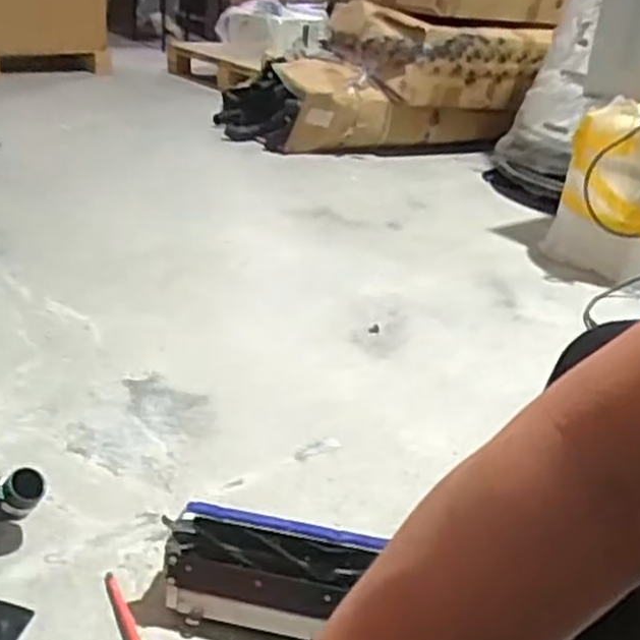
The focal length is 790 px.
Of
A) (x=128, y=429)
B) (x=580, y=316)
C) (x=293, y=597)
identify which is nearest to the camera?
(x=293, y=597)

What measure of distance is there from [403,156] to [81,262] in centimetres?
138.6

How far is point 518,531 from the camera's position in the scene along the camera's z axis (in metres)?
0.30

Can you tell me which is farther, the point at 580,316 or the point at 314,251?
the point at 314,251

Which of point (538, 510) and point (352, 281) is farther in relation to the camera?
point (352, 281)

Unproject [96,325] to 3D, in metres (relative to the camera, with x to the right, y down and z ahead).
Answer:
(-0.419, 0.010, 1.467)

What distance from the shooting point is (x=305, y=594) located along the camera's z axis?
0.83 m

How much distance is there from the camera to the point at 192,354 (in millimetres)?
1383

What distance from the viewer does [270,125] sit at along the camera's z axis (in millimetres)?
2757

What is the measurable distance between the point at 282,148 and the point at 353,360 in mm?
1420

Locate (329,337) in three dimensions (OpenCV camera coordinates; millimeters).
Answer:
(17, 33, 1500)

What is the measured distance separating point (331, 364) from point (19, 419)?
1.763ft

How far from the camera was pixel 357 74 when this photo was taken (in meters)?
2.71

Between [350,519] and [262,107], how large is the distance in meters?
2.03

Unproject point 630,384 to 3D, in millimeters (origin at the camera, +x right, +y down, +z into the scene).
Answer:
(108, 22, 281)

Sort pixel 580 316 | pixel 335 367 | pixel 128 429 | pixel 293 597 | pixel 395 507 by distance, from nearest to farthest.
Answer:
pixel 293 597 < pixel 395 507 < pixel 128 429 < pixel 335 367 < pixel 580 316

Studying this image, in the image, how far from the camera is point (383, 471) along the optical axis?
1132 mm

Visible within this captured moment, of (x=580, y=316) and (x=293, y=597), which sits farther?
(x=580, y=316)

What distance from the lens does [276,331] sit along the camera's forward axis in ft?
4.90

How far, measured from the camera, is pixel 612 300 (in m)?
1.78

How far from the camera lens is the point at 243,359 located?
1.38m

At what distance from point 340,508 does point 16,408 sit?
51.3 centimetres

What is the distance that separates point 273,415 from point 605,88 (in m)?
1.18
